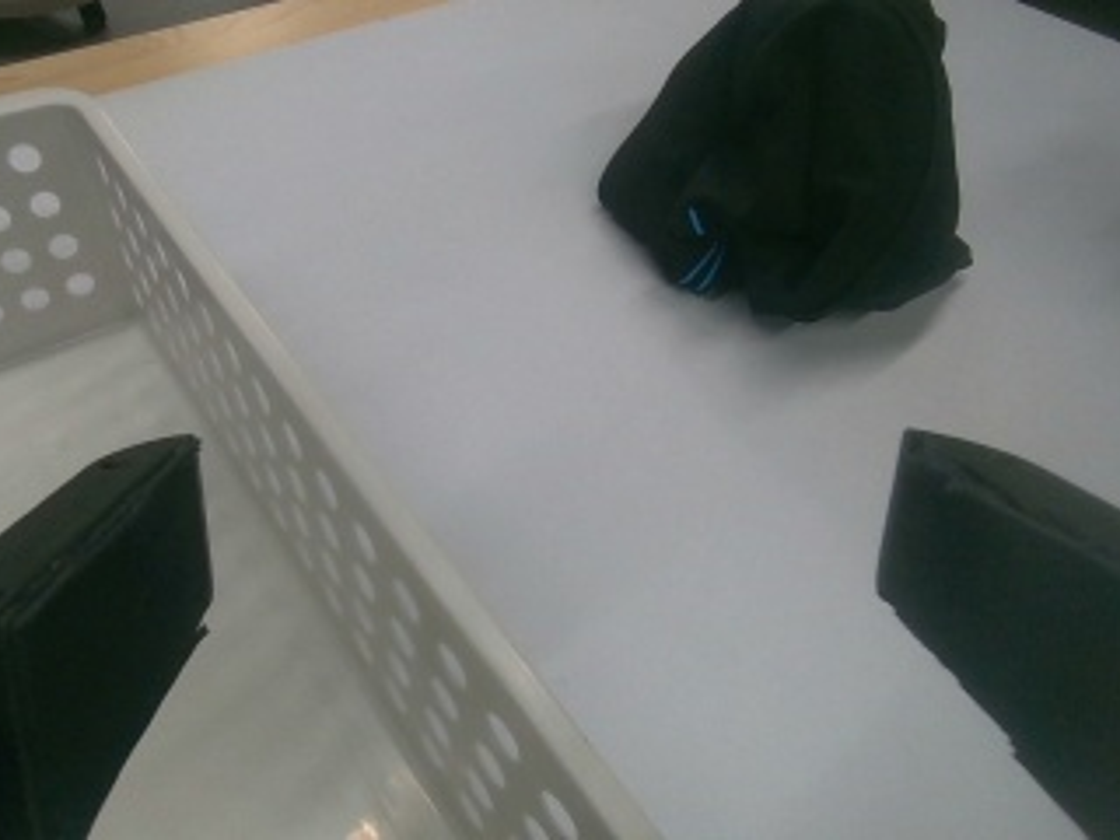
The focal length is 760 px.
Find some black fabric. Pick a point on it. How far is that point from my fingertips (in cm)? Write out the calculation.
Where the fingertips would meet: pixel (527, 470), depth ≈ 11.4 cm
Black fabric: pixel (778, 183), depth ≈ 25.7 cm
Forward = object depth - fingertip depth = 25.7 - 11.4 = 14.3 cm
Right of the fingertips ≈ 9.8 cm
Down from the fingertips ≈ -8.8 cm
Distance = sqrt(forward^2 + right^2 + down^2) = sqrt(14.3^2 + 9.8^2 + (-8.8)^2) = 19.4 cm
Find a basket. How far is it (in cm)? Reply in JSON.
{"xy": [43, 334], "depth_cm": 26.1}
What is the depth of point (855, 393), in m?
0.279
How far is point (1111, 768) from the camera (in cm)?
6.4
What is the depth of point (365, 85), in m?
0.395
